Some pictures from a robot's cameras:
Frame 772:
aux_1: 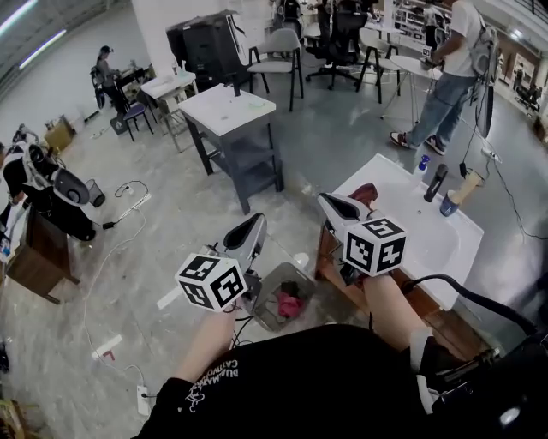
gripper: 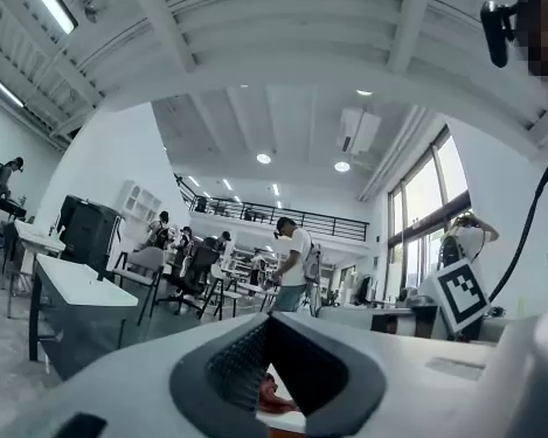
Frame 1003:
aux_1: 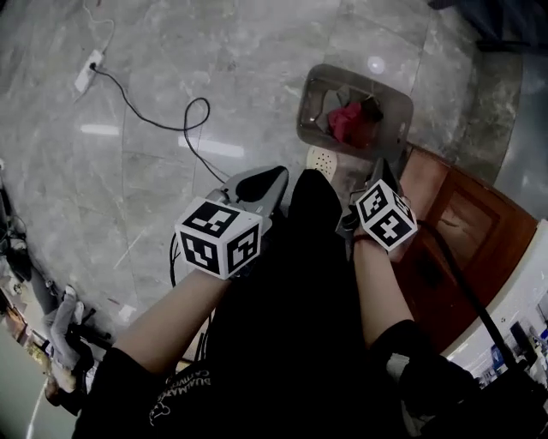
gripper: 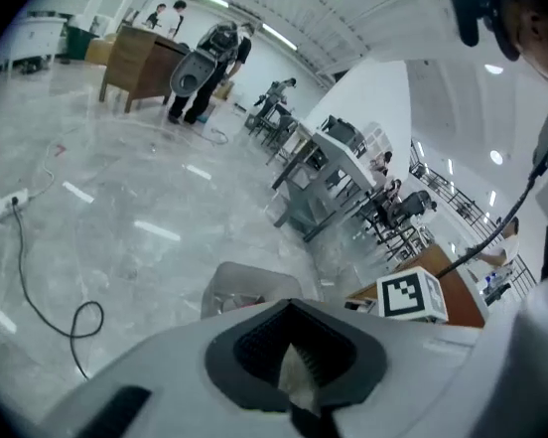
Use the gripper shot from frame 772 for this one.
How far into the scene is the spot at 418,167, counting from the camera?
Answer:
3.95 m
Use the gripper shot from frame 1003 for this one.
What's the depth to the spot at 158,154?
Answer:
0.91 m
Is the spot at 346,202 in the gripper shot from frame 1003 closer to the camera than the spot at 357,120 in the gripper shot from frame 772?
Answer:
yep
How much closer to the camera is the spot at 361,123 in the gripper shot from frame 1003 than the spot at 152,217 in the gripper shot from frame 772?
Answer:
0.76 m
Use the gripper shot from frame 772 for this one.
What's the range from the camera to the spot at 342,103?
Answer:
4.19 m
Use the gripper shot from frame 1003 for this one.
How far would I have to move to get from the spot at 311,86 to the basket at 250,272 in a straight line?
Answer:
5.29 m
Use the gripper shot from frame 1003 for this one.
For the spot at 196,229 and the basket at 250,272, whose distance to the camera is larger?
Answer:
the spot at 196,229
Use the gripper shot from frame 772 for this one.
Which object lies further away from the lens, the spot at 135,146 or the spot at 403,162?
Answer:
the spot at 403,162
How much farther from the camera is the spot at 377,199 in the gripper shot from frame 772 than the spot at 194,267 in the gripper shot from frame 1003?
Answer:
5.45 m
